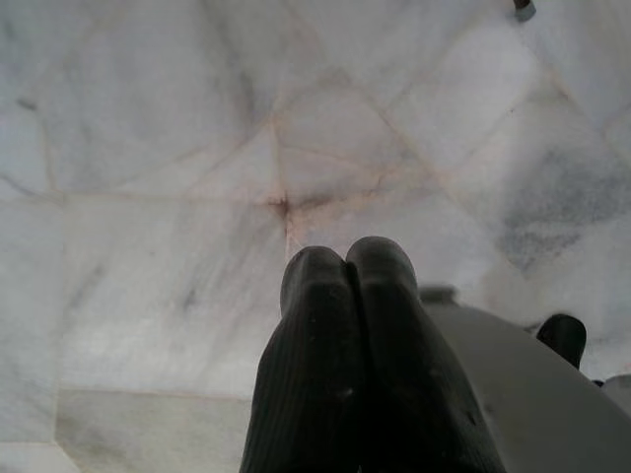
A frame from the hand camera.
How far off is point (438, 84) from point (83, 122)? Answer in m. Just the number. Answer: 0.60
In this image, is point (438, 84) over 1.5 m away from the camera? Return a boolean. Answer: false
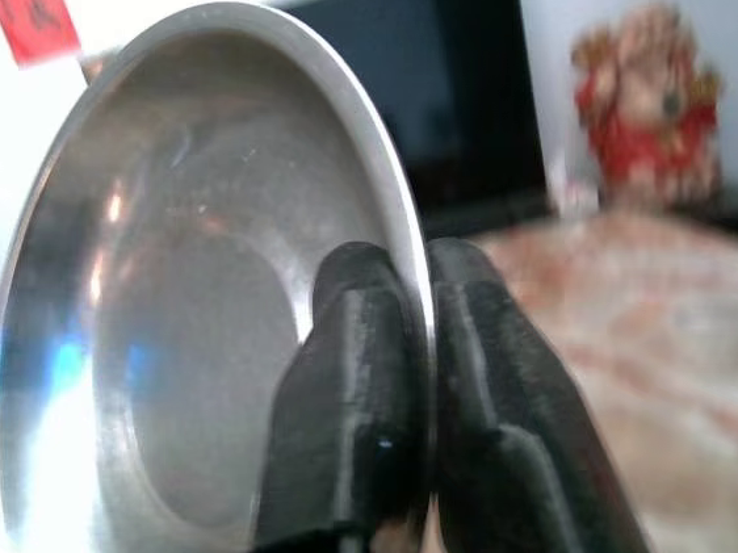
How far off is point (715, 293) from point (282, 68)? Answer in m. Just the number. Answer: 0.53
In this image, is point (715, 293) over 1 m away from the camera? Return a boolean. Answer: false
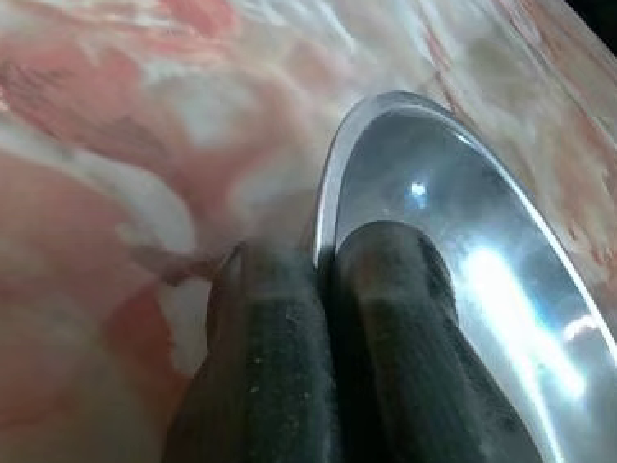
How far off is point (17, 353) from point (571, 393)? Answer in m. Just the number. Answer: 0.19
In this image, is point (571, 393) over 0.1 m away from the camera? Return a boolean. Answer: true
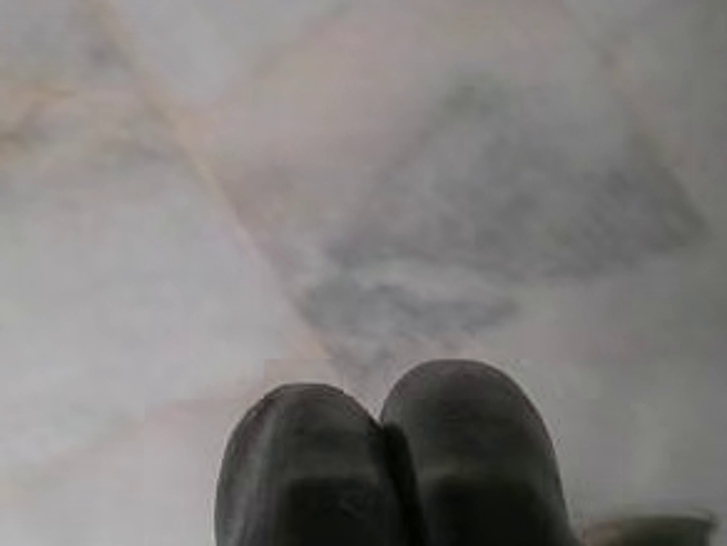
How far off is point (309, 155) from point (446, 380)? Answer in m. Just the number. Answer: 0.59
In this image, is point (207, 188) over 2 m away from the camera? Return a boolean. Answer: false
